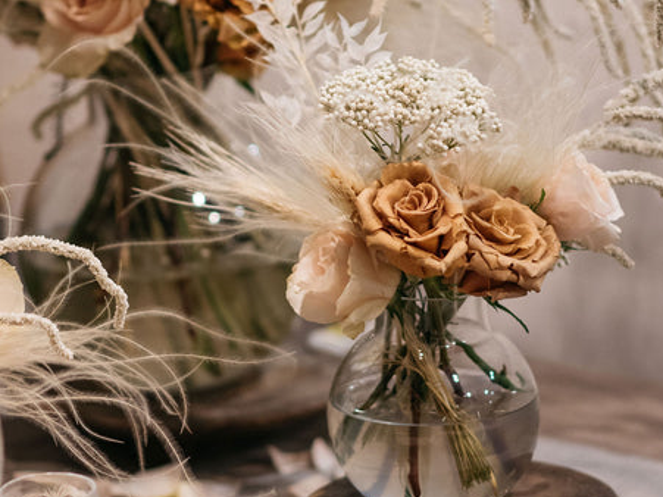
Question: Find the depth of the small bud vase at x=434, y=408. Answer in m. Reply in plain English.
Answer: 1.62 m, roughly.

Question: Give the depth of the tall glass vase at x=163, y=244 relative to the camera. Answer in m. Reply in plain English.
Answer: The depth is 1.94 m.

Question: How far away from the viewer does the point at x=109, y=183 sit, in m? Reply in plain English.
Answer: 1.99 m, roughly.

Question: So how far away from us is the point at x=137, y=72 in this picture, in m? Reply in plain English.
Answer: Close to 1.94 m.

